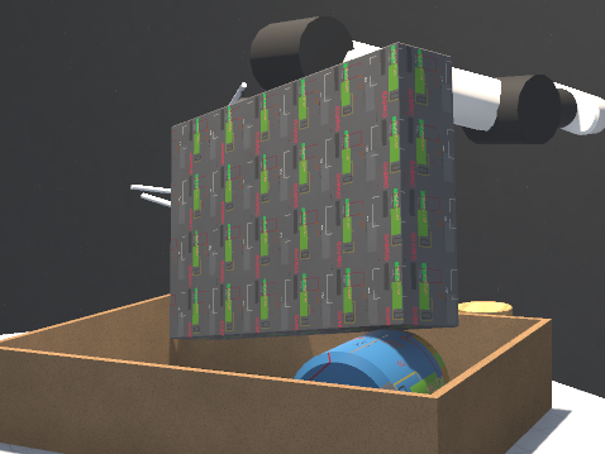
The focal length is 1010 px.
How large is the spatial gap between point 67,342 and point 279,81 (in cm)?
32.1

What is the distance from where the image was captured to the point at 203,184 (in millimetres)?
901

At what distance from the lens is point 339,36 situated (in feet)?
3.19

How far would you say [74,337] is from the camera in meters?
0.88

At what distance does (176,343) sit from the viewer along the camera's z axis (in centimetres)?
100.9

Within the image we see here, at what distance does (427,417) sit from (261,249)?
25.8cm

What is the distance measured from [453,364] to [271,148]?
24.4cm

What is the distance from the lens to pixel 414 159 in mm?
712

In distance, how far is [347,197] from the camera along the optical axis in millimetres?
744

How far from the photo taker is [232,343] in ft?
3.21

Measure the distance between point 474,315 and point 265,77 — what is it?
318 mm

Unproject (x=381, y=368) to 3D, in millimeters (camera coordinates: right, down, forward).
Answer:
(52, 92, 660)

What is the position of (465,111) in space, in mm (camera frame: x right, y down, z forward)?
(163, -115, 1021)

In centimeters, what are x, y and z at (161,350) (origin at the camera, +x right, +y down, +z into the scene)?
(-13.8, 12.1, 98.7)

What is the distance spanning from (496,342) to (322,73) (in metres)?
0.27

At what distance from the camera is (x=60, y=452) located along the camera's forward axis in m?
0.76

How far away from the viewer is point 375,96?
72.9 centimetres
